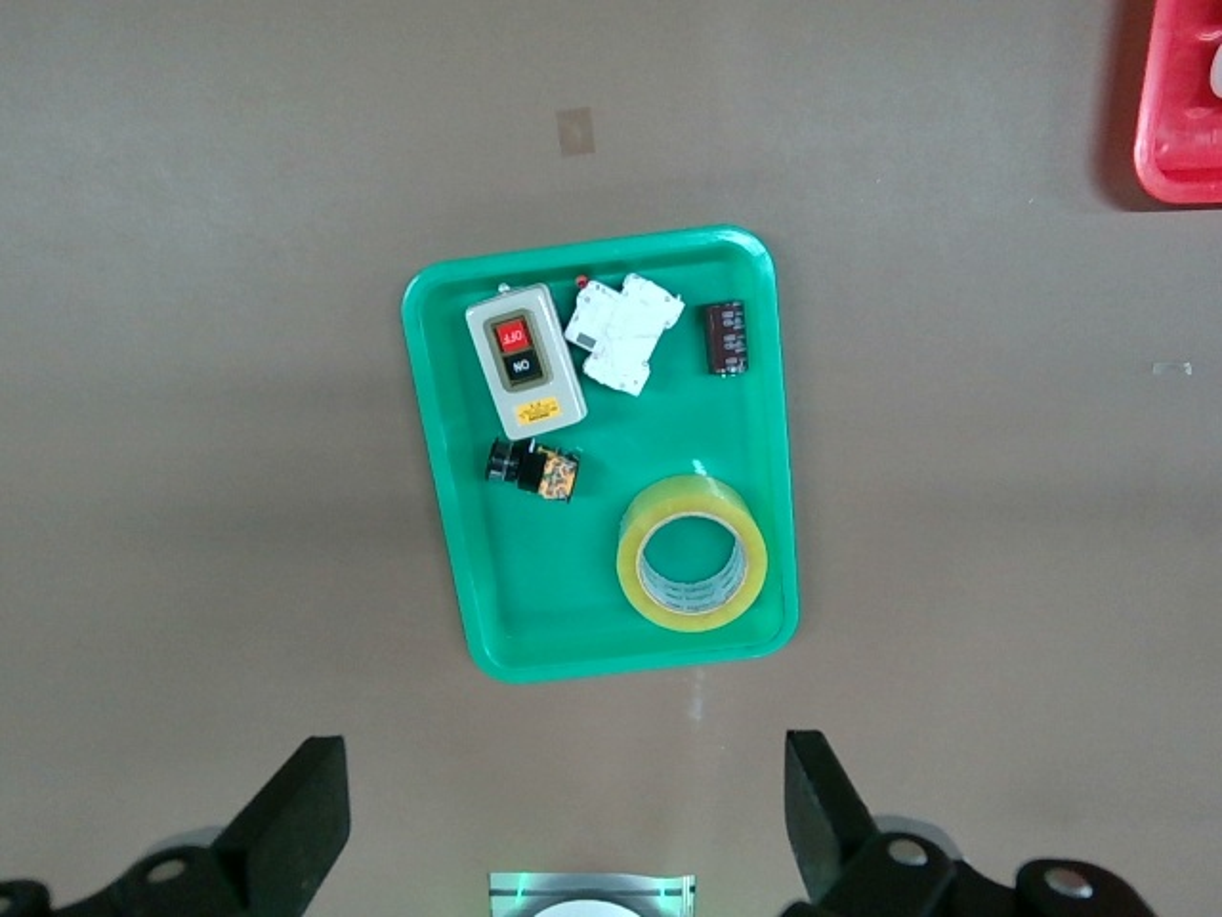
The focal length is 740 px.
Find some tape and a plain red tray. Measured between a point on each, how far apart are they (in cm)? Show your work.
Tape: pixel (711, 602), depth: about 56.6 cm
Plain red tray: pixel (1177, 151), depth: about 50.2 cm
Difference in the image plane: about 44.6 cm
Depth difference = 56.6 - 50.2 = 6.4 cm
Distance = sqrt(difference in the image plane^2 + depth difference^2) = sqrt(44.6^2 + 6.4^2) = 45.1 cm
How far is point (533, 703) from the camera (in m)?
0.635
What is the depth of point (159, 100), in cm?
50.8
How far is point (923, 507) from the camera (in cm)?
58.1
